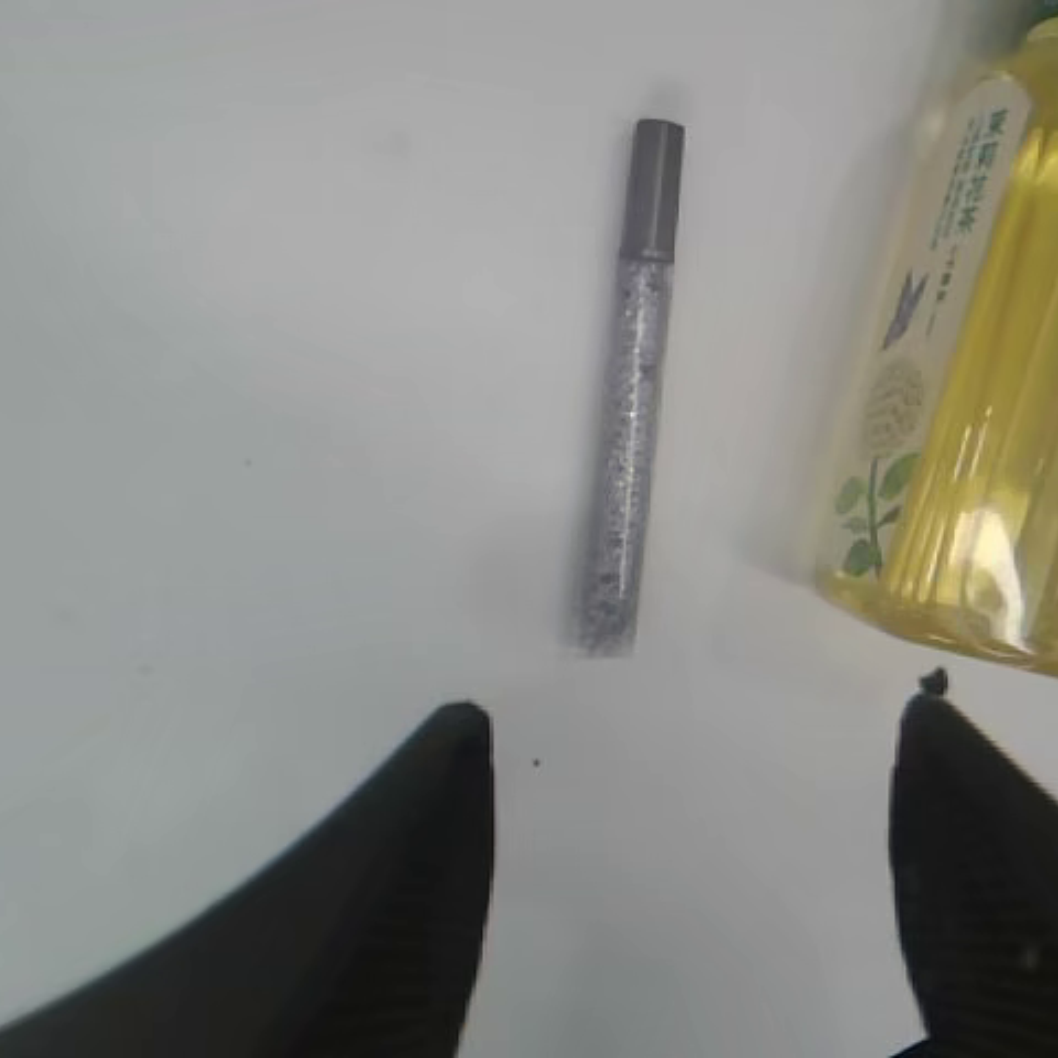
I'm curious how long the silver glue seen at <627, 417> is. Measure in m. 0.127
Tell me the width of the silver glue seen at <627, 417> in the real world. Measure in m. 0.014
